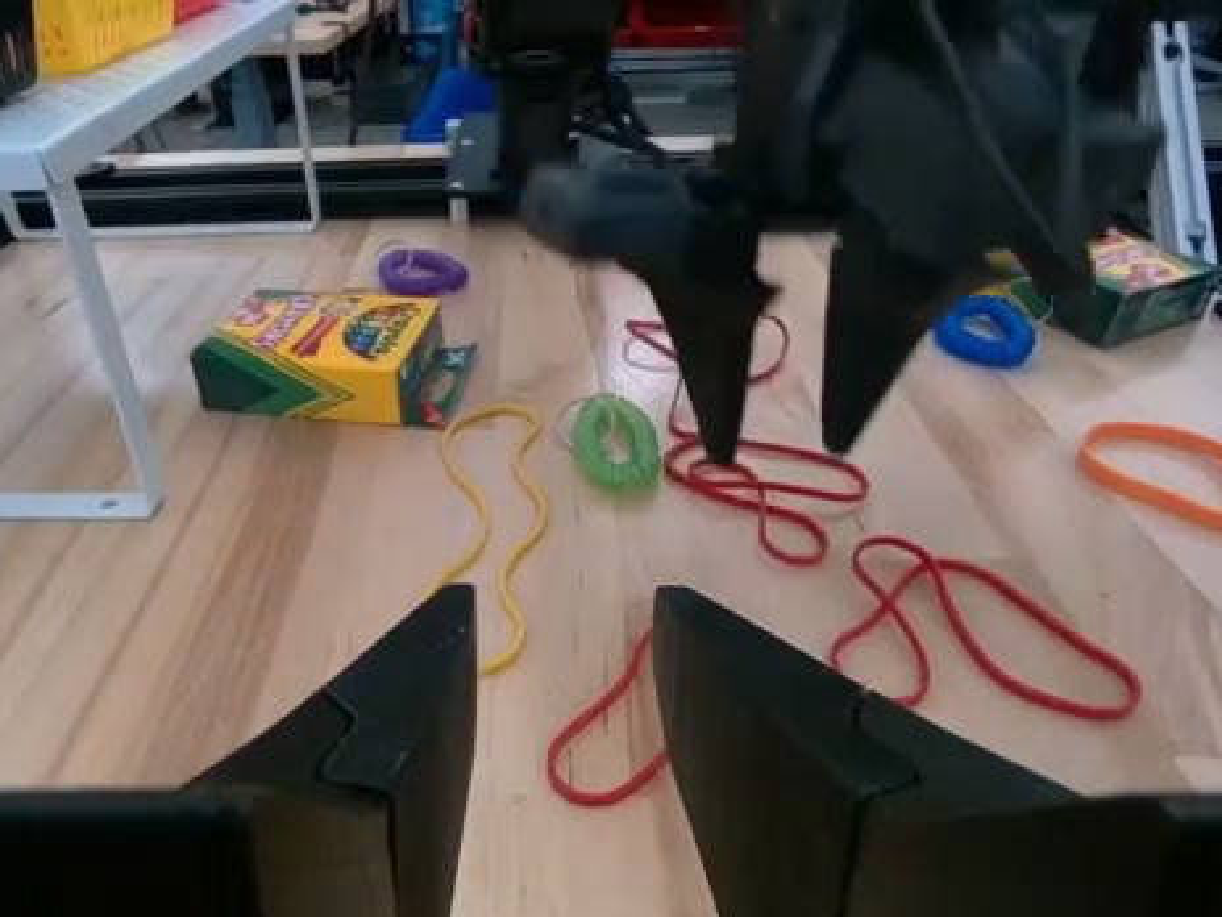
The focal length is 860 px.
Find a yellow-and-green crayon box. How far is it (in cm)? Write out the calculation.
Pixel: (335, 357)
Edge pixels: (202, 344), (470, 365)
Apparent size = √((470 - 202)² + (365 - 344)²) = 269 px
True size ≈ 12.3 cm
Depth = focal length · true size / apparent size = 860 · 12.3 / 269 = 39.3 cm
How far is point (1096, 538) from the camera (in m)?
0.296
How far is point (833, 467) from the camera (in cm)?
33.4
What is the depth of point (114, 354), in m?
0.290
